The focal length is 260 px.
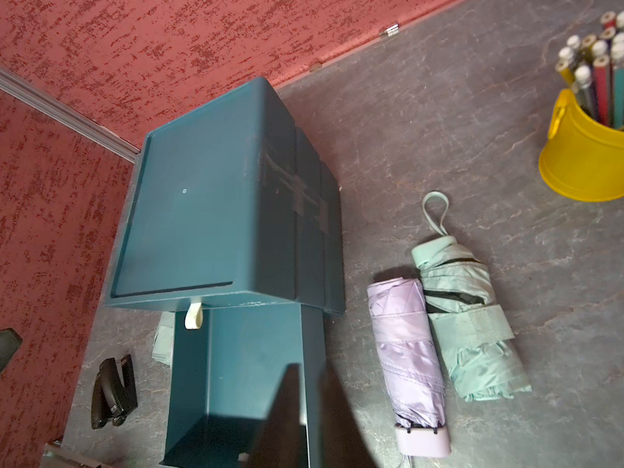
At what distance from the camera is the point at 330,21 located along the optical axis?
50.7 centimetres

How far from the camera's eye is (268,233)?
8.93 inches

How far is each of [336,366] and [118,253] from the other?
0.297 metres

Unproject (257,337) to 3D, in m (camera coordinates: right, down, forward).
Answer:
(-0.072, 0.127, 0.346)

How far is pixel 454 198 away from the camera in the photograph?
0.364 m

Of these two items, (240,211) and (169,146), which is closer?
(240,211)

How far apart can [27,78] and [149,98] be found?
0.871ft

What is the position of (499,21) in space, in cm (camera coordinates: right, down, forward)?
(29.3, -31.0, 41.2)

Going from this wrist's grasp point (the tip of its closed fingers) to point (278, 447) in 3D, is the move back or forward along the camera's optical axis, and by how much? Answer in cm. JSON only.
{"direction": "back", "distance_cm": 3.4}

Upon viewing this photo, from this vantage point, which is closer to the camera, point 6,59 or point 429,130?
point 429,130

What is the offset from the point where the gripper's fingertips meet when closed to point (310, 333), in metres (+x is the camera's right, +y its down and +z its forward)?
(-0.001, 0.046, 0.175)

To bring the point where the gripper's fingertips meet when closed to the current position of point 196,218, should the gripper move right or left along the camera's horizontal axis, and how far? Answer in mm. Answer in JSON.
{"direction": "left", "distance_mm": 107}

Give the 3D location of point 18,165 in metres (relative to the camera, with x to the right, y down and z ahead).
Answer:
(-0.687, -0.150, 0.592)

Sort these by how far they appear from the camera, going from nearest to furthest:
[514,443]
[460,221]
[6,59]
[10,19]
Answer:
1. [514,443]
2. [460,221]
3. [10,19]
4. [6,59]

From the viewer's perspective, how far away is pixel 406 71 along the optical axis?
0.459 meters

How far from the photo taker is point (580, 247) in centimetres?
29.5

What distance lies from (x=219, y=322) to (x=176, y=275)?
6.39 inches

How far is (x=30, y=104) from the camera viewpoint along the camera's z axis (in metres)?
0.622

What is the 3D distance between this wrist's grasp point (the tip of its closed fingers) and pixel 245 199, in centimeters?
15.9

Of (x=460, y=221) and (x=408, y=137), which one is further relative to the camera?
(x=408, y=137)

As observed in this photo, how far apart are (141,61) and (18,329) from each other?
0.614 metres

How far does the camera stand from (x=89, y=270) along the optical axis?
27.42 inches

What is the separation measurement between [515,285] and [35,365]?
92.3 centimetres

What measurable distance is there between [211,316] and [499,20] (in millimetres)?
612

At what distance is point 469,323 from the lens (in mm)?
275

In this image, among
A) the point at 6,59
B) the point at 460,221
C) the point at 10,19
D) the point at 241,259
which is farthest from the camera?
the point at 6,59

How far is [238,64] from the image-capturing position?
58.2 centimetres
